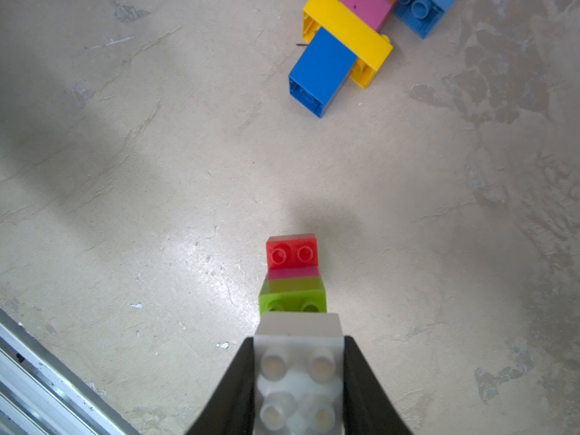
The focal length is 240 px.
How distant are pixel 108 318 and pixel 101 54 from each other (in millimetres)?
204

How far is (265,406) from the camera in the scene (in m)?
0.078

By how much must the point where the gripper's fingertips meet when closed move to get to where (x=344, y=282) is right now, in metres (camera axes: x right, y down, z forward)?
(0.044, 0.003, 0.116)

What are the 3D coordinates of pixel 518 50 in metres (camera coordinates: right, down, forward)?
(0.189, -0.128, 0.192)

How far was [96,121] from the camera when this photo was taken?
0.206 m

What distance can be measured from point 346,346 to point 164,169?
0.624 feet

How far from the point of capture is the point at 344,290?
21.2 cm

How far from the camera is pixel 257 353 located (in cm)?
8.0

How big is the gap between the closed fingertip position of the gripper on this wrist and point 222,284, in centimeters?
13.4

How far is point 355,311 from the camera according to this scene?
214 mm

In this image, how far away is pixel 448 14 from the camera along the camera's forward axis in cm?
19.1

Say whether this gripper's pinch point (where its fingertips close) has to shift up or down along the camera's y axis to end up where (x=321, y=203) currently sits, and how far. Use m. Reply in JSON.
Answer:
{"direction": "up", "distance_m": 0.061}

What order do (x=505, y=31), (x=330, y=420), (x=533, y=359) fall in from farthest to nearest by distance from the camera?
1. (x=533, y=359)
2. (x=505, y=31)
3. (x=330, y=420)

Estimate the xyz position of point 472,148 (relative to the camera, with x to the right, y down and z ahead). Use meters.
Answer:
(0.154, -0.054, 0.199)

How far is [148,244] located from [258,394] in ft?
0.578

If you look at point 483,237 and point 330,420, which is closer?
point 330,420

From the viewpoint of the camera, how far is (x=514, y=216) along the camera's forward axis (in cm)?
20.3

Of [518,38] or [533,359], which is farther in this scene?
[533,359]

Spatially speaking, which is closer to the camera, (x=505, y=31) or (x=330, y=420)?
(x=330, y=420)

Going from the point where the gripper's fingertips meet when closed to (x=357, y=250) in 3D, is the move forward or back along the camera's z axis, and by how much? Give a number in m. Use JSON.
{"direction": "forward", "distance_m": 0.114}

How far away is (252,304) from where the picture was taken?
21.5 cm

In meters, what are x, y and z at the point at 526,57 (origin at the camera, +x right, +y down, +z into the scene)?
(0.195, -0.123, 0.192)

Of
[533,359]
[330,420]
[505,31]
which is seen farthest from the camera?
[533,359]

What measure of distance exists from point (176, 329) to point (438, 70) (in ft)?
0.990

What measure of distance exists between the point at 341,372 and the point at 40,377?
0.298 m

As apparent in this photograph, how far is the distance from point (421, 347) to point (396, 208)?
11.9 centimetres

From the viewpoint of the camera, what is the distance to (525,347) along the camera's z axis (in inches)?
8.37
